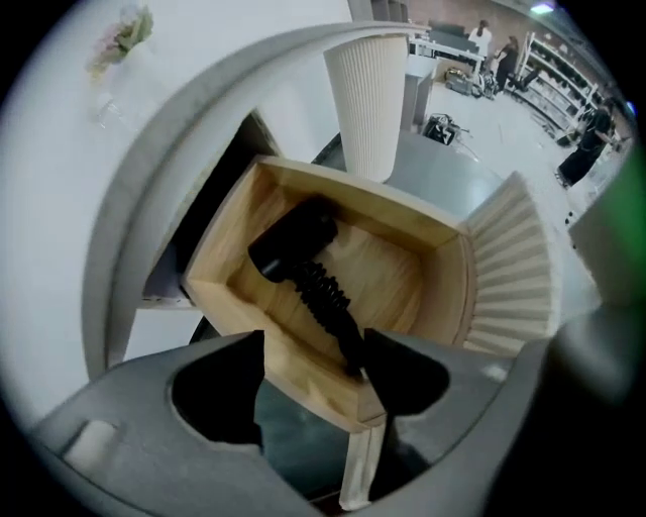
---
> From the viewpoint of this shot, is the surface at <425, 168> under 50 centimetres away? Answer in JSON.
{"result": false}
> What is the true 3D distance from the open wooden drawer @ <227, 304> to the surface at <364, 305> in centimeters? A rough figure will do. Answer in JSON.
{"result_cm": 20}
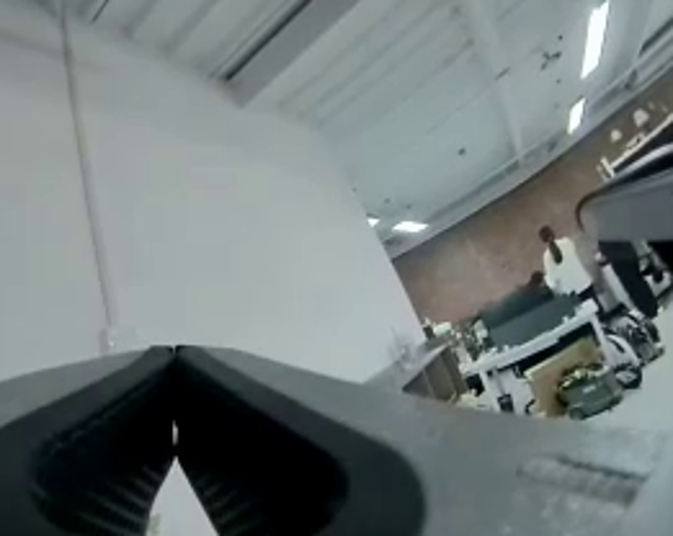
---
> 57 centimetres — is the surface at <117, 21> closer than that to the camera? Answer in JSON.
{"result": false}
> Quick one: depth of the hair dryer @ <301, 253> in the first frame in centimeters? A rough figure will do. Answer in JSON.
{"result_cm": 20}
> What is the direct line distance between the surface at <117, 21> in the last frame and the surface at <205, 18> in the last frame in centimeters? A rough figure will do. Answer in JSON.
{"result_cm": 40}
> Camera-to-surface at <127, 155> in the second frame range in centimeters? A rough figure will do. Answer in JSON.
{"result_cm": 101}
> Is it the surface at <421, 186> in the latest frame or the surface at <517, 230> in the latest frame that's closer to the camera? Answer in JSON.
{"result": "surface at <421, 186> in the latest frame"}
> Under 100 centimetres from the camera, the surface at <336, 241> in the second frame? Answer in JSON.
{"result": false}
